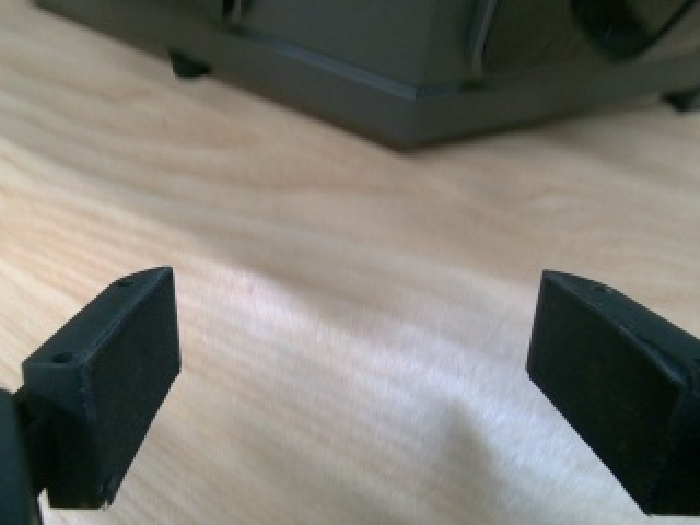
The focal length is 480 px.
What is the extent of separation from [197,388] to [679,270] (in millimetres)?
173

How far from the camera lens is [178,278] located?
0.163 metres

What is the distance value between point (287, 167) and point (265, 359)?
83 mm

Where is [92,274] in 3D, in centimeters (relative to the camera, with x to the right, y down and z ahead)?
(-9.0, 0.4, 16.0)

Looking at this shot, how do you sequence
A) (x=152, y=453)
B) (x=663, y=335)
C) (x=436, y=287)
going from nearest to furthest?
(x=663, y=335) → (x=152, y=453) → (x=436, y=287)

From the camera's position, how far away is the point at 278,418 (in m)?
0.140

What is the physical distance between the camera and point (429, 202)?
0.190 metres

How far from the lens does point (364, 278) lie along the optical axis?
0.169m

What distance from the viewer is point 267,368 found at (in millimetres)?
148

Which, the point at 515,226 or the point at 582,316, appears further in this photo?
the point at 515,226

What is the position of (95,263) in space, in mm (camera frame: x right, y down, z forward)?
(-91, 0, 162)

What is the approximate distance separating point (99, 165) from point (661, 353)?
0.194 metres

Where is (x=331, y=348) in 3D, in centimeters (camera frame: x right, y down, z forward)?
(-0.6, 2.8, 15.4)

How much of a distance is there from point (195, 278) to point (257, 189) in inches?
1.79

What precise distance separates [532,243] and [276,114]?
120 mm

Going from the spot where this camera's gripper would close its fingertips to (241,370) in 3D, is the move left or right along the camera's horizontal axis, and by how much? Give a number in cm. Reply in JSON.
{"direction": "left", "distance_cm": 3.4}

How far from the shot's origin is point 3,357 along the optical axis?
14.1 cm

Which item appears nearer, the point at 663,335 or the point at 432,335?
the point at 663,335

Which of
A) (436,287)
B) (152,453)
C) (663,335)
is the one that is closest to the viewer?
(663,335)

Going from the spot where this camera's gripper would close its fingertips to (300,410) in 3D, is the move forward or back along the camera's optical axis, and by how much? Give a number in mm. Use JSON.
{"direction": "forward", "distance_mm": 29}

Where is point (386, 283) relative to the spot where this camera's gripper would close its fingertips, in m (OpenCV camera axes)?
(0.013, -0.001, 0.056)

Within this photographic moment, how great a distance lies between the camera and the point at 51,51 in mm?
224

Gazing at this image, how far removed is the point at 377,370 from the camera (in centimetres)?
15.1

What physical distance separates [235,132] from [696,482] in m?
0.187

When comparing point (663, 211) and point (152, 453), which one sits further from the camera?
point (663, 211)

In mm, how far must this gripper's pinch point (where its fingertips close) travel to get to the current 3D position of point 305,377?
47

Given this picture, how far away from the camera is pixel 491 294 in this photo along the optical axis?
0.554 ft
